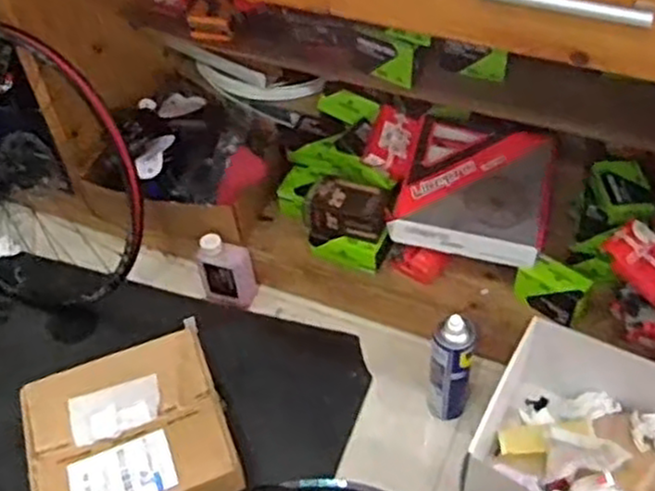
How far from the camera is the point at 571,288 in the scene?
121.7 centimetres

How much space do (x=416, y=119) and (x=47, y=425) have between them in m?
0.793

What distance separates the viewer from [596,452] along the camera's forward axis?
113.1cm

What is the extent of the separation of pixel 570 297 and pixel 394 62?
1.606 feet

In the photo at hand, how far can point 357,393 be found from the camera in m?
1.332

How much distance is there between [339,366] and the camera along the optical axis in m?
1.364

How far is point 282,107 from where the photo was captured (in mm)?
1515

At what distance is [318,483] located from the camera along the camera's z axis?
3.798 ft

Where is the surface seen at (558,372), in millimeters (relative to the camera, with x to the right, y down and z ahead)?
(406, 223, 1283)

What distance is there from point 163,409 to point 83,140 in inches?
20.87

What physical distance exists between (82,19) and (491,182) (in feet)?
2.624

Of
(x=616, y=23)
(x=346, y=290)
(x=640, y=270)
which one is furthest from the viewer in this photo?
(x=346, y=290)

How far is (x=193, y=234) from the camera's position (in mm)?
1368

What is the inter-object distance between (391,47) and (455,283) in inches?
16.76

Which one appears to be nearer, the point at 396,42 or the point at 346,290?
the point at 396,42

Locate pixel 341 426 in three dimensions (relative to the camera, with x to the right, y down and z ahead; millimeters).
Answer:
(26, 316, 1307)

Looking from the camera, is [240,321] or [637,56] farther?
[240,321]

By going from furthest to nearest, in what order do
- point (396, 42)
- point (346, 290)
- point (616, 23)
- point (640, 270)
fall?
point (346, 290), point (396, 42), point (640, 270), point (616, 23)

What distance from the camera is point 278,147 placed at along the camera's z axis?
145.9 cm

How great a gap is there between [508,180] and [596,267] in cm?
21.7

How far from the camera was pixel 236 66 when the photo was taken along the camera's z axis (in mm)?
1481

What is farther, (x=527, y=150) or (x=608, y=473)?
(x=527, y=150)

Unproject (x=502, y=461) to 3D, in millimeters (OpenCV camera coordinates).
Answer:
(284, 348, 1190)
